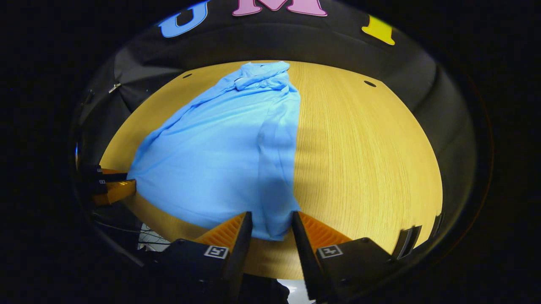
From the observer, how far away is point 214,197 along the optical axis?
14.9cm

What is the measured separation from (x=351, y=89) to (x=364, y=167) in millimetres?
309

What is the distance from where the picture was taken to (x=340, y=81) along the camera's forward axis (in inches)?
13.50

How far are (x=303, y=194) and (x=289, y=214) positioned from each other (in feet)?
0.101

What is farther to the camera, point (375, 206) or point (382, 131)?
point (382, 131)

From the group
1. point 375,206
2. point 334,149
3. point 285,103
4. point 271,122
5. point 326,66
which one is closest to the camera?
point 375,206

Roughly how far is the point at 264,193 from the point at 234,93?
267mm

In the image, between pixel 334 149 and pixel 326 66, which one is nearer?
pixel 334 149

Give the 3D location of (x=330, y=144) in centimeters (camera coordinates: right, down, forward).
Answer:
(8.9, -1.9, 18.9)

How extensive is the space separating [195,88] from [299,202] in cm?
46.8

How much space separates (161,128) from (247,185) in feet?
0.805

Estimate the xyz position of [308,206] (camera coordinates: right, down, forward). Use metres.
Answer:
(0.043, 0.066, 0.139)

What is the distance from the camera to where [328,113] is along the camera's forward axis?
232 millimetres

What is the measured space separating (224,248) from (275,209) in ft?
0.266

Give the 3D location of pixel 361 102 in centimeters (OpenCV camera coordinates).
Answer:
(23.0, -15.3, 26.5)

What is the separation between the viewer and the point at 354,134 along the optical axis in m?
0.200

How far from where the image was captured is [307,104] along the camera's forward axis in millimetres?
253

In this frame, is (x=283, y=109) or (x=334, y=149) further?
(x=283, y=109)

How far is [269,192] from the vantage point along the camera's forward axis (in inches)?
5.90

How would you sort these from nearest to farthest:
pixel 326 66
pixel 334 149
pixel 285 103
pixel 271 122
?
pixel 334 149, pixel 271 122, pixel 285 103, pixel 326 66

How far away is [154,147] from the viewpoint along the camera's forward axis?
196mm

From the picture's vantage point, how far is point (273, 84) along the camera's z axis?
0.296m

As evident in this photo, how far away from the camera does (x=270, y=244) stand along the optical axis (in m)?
0.116
